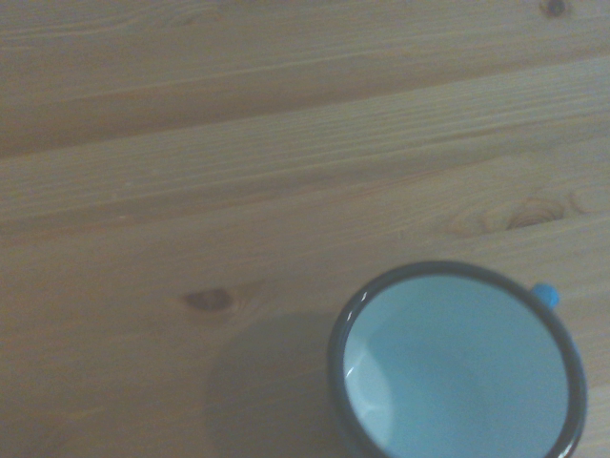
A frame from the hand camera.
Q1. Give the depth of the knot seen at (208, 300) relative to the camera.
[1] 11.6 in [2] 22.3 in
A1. 1

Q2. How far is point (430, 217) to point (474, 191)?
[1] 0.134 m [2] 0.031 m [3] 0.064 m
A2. 2

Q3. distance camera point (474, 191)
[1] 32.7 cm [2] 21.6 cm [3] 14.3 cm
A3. 1

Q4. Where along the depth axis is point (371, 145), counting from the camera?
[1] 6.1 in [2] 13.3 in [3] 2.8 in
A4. 2

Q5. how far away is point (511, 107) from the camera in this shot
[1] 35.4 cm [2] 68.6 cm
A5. 1

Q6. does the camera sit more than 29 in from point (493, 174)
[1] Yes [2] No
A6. 2

